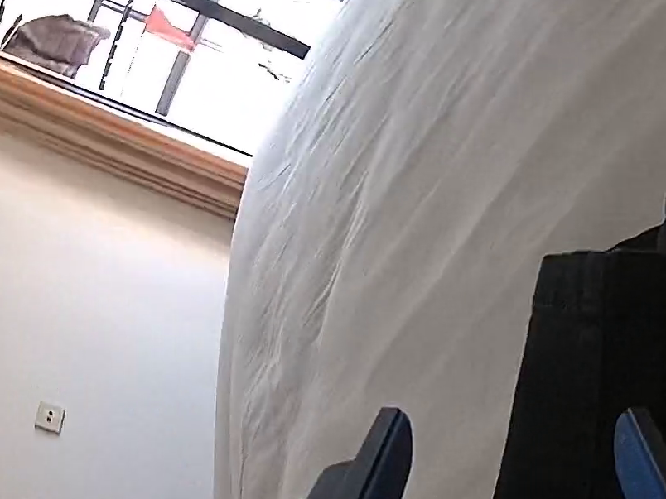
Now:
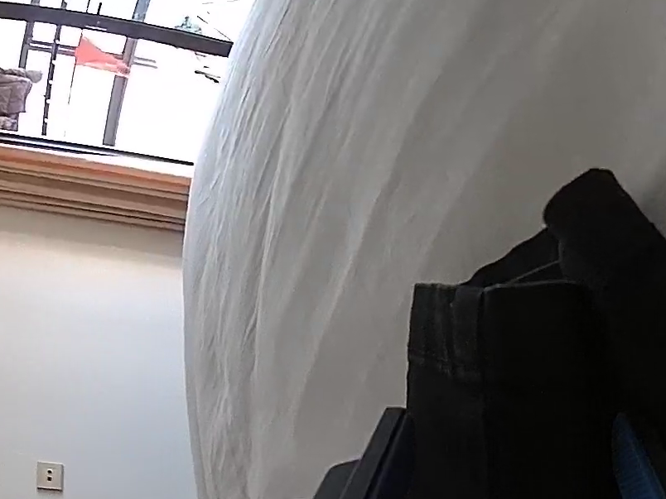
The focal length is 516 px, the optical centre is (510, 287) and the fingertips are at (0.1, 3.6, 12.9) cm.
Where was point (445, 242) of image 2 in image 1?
[560, 236]
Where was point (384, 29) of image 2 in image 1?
[508, 62]
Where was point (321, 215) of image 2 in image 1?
[428, 205]
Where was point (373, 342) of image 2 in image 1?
[476, 309]
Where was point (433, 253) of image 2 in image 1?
[548, 244]
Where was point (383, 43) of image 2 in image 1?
[506, 74]
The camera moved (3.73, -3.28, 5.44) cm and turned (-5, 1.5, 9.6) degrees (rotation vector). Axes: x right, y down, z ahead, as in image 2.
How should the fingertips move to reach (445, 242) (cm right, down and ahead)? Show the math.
Match in image 1: (560, 236)
Lens distortion: small
Corrected for the turn = (560, 236) rotated by (5, -1.5, -9.6) degrees = (534, 184)
Shift in x = 534 - 445 = 89 px
Pixels from centre = 534 - 510 = 24 px
Depth = (focal length * move right - pixels from centre * move ahead) / shift = (516 * 3.73 - 24 * 5.44) / 89 = (1924.68 - 130.56) / 89 = 1794.12 / 89 = 20.2 cm
Right of the camera = (x - centre x) * depth / focal length = (445 - 510) * 20.2 / 516 = -2.5 cm
Down from the camera = (y - centre y) * depth / focal length = (242 - 287) * 20.2 / 516 = -1.8 cm
From the fingertips = (right, down, depth) - fingertips = (-2.5, -1.8, 20.2) - (0.1, 3.6, 12.9) = (-2.6, -5.4, 7.3) cm
If I closed now, would that point be between the fingertips? no
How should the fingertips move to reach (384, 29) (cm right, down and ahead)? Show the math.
Match in image 1: (508, 62)
Lens distortion: too large to triangulate
Depth by eye ~ 28.8 cm
Right of the camera ~ -7.9 cm
Down from the camera ~ -16.2 cm
From the fingertips = (right, down, depth) - fingertips = (-7.9, -16.2, 28.8) - (0.1, 3.6, 12.9) = (-8.0, -19.8, 15.9) cm
If I closed now, would that point be between the fingertips? no
